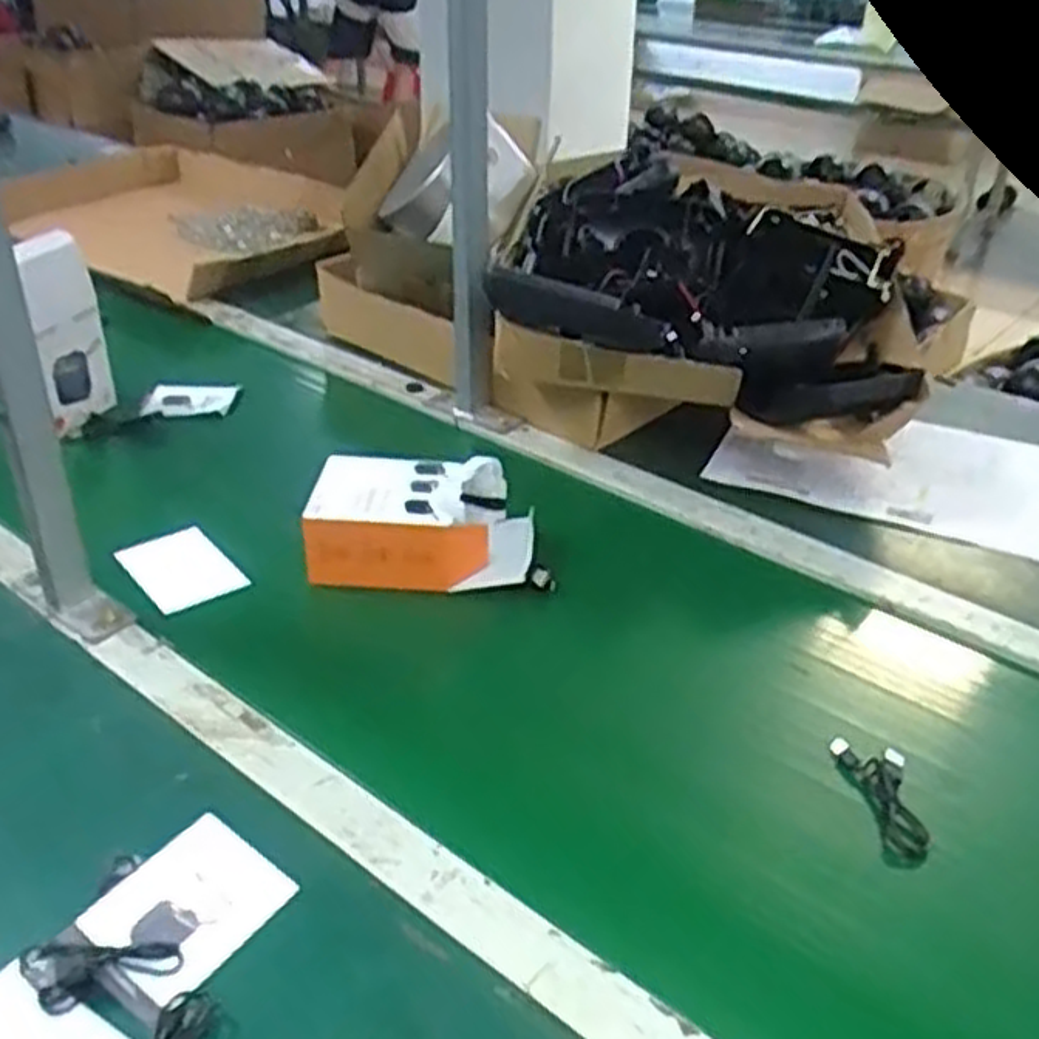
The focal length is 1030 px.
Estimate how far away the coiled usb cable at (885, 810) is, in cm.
64.0
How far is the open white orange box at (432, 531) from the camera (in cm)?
82.4
